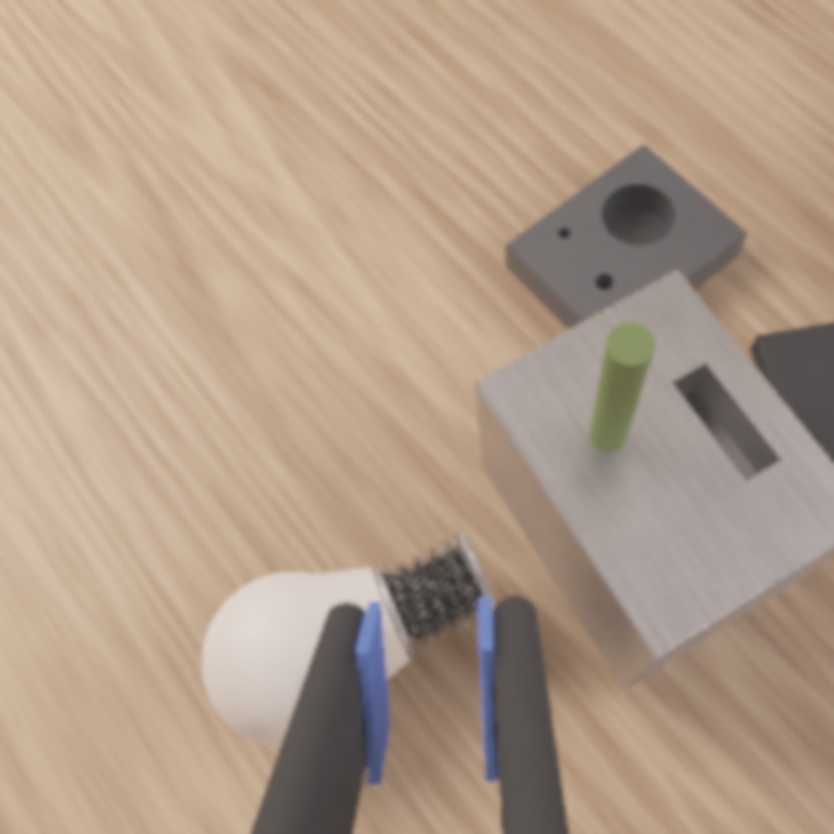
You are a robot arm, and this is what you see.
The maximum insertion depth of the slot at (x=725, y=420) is 1.6 cm.
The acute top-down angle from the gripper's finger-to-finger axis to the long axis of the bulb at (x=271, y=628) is 22 degrees.
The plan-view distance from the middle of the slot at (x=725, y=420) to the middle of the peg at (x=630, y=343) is 2.7 cm.
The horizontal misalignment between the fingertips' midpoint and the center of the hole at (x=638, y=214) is 16.3 cm.
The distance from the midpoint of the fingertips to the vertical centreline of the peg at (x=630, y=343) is 6.8 cm.
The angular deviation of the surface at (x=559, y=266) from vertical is 90 degrees.
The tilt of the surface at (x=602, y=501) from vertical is 90 degrees.
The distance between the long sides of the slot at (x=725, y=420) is 1.0 cm.
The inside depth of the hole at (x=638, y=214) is 1.3 cm.
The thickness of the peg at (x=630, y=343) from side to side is 0.9 cm.
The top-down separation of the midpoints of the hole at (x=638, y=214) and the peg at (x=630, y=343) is 9.8 cm.
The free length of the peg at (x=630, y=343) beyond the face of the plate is 4.4 cm.
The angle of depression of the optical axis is 66 degrees.
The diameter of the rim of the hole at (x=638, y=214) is 2.4 cm.
